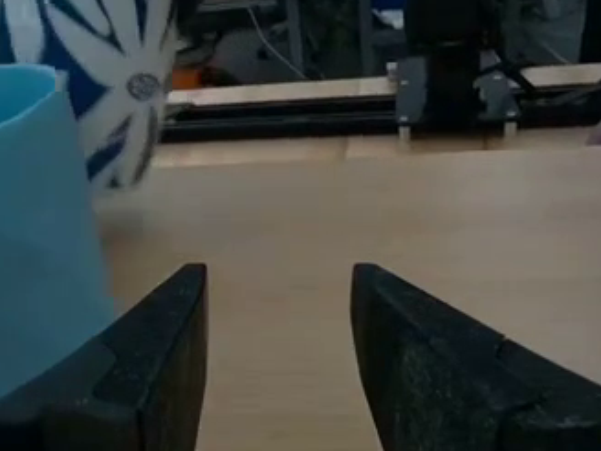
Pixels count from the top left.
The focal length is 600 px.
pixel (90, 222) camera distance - 20cm.
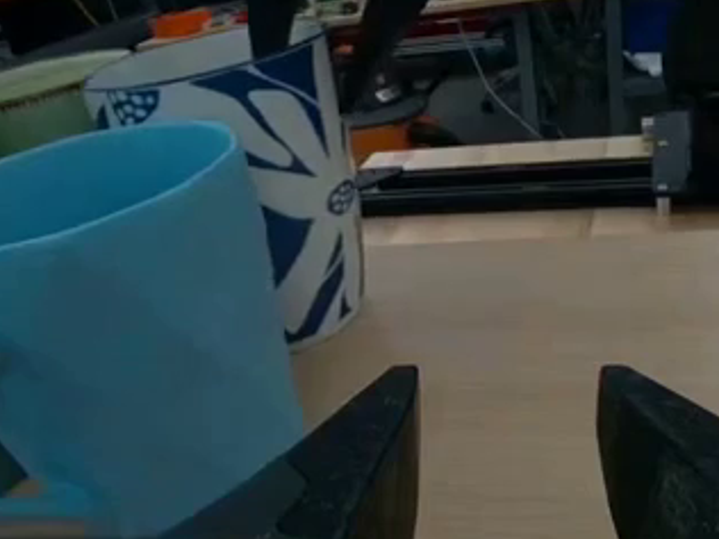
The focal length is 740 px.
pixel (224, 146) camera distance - 20cm.
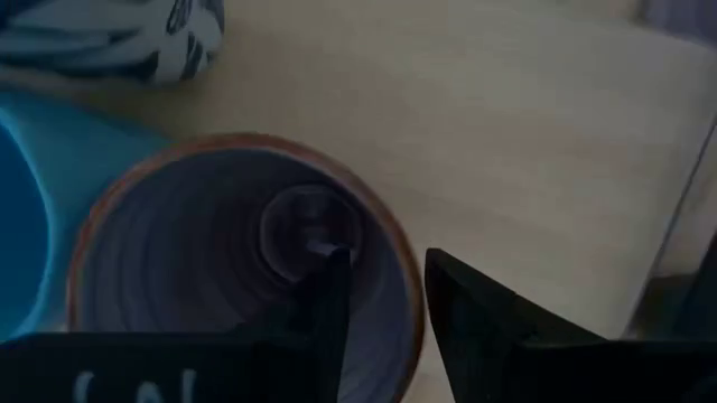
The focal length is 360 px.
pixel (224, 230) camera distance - 13cm.
